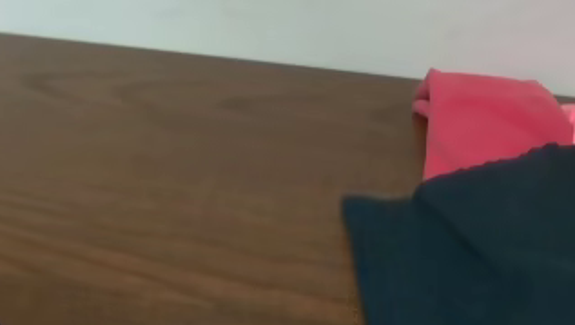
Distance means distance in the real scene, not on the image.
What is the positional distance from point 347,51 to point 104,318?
0.365 metres

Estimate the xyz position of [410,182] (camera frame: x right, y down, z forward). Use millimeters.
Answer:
(92, 15, 440)

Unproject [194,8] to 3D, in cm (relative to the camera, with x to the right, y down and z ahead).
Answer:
(-9.3, -15.5, 58.6)

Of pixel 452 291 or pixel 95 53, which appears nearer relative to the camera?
pixel 452 291

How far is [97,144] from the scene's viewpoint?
465 mm

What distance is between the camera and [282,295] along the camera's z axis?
338 mm

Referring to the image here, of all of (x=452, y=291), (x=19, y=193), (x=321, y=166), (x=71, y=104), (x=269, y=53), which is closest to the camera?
(x=452, y=291)

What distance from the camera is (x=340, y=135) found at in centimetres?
49.6

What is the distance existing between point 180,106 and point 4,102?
153 mm

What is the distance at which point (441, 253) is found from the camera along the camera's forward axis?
1.135 ft

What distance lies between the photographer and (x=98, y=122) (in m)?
0.493

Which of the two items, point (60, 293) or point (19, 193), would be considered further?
point (19, 193)

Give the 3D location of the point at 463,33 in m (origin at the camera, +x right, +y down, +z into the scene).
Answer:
(0.167, -0.122, 0.553)

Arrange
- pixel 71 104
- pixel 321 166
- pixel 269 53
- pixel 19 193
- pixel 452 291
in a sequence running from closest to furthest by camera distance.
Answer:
1. pixel 452 291
2. pixel 19 193
3. pixel 321 166
4. pixel 71 104
5. pixel 269 53

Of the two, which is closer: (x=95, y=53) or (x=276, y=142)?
(x=276, y=142)

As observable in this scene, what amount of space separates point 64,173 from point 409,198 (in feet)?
0.812

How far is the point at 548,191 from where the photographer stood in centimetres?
36.8

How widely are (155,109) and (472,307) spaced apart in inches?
12.68

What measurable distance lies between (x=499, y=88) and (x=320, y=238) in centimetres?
21.4

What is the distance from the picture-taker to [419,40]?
564 mm

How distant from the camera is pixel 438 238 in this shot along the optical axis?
1.168 ft

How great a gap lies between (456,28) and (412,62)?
53mm

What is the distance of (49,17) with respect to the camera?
620 mm
